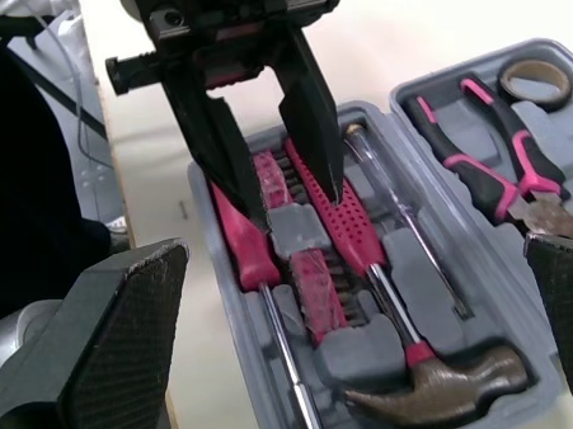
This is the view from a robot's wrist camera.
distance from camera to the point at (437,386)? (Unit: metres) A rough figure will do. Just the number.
0.20
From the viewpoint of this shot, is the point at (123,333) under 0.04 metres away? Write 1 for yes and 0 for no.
0
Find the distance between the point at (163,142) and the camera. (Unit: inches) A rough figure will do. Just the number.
14
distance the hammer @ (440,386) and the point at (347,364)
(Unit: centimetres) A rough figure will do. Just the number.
4
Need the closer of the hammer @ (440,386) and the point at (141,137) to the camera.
hammer @ (440,386)
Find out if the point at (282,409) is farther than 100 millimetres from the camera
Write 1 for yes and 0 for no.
1
